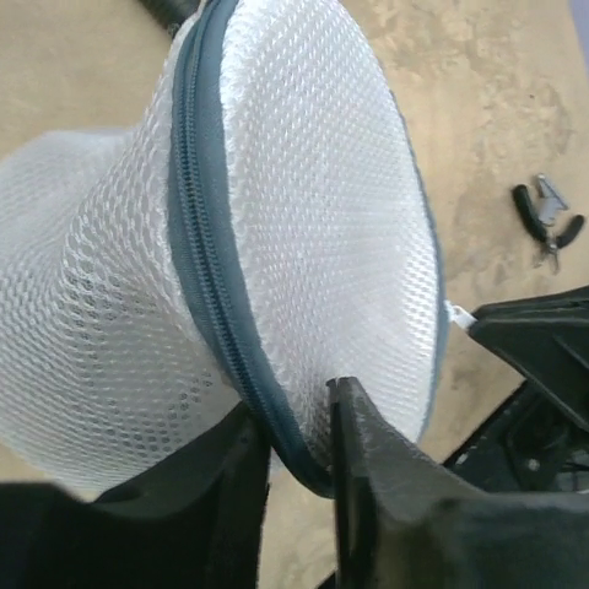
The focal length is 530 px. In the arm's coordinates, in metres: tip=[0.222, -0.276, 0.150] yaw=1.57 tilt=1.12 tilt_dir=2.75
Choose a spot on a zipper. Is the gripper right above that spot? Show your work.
Zipper: pixel (215, 309)
Where the gripper would land: (309, 388)
Gap right in the image ≈ -0.042 m
Gap up in the image ≈ 0.016 m
Image right, in the arm's axes = (cos(yaw), sin(yaw)) = (cos(1.57), sin(1.57)) = (0.001, 1.000)
Image up, in the arm's axes = (-sin(yaw), cos(yaw)) = (-1.000, 0.001)
Move = gap right × image right + gap up × image up = -0.042 × (0.001, 1.000) + 0.016 × (-1.000, 0.001) = (-0.016, -0.042) m
Target = tip + move = (0.222, -0.276) + (-0.016, -0.042) = (0.206, -0.318) m
Length of the move = √((-0.016)² + (-0.042)²) = 0.045 m
Lined up (within 0.02 m)? 0.045 ≥ 0.02, so no
